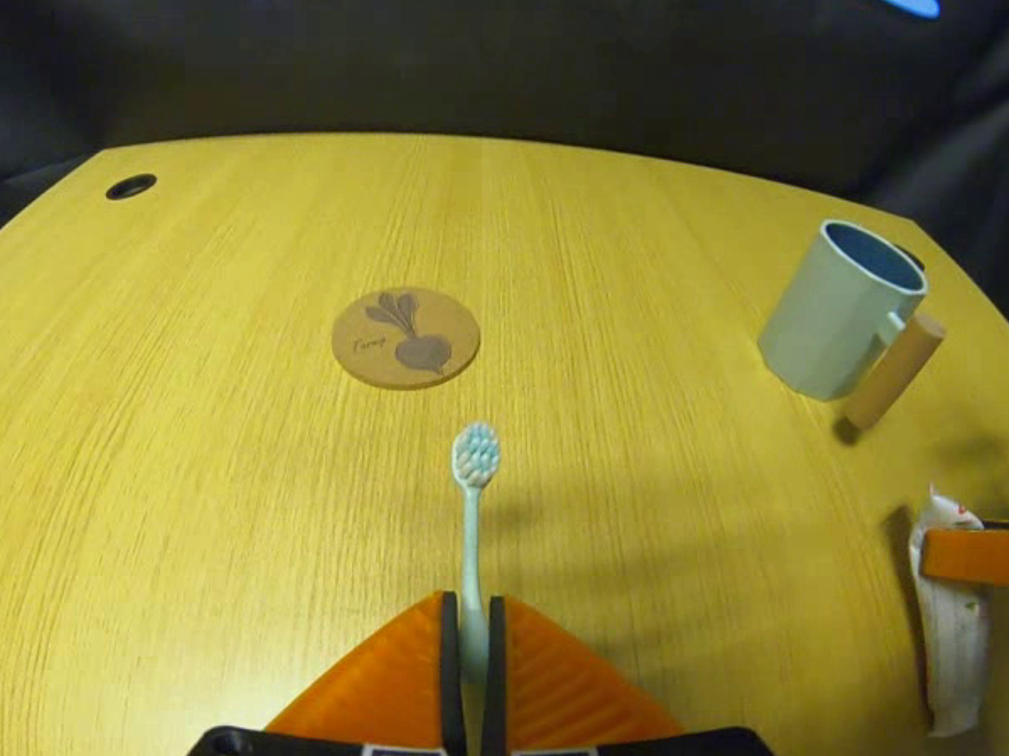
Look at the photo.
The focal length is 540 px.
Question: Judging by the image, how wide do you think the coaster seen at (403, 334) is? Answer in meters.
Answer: I'd put it at 0.080 m.

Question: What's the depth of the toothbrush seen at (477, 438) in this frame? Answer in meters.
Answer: Its depth is about 0.169 m.

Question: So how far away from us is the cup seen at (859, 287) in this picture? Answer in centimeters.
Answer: It's about 21.9 cm away.

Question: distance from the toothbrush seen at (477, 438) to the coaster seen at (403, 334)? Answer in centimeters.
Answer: They're about 13.9 cm apart.

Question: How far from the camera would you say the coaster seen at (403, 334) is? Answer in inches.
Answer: It's 11.4 in away.

